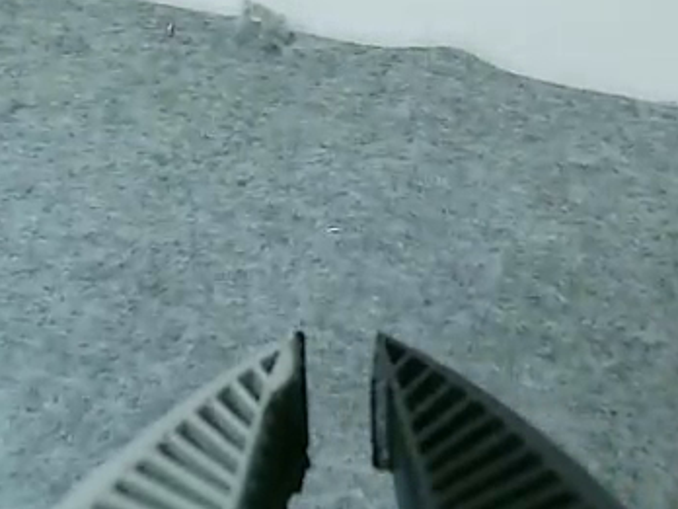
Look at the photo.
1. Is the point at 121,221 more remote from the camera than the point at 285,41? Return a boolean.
False
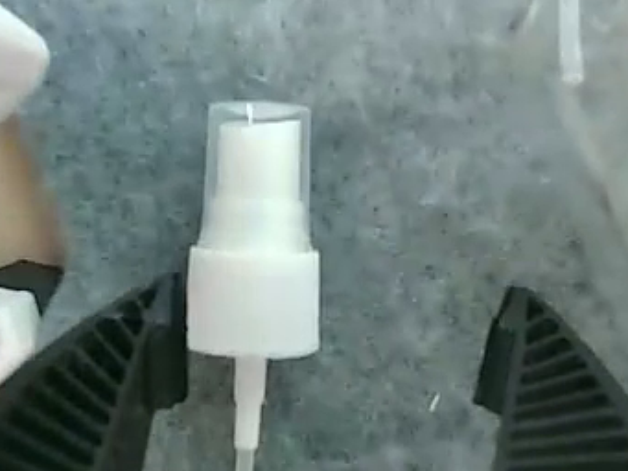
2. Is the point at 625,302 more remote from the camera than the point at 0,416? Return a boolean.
True
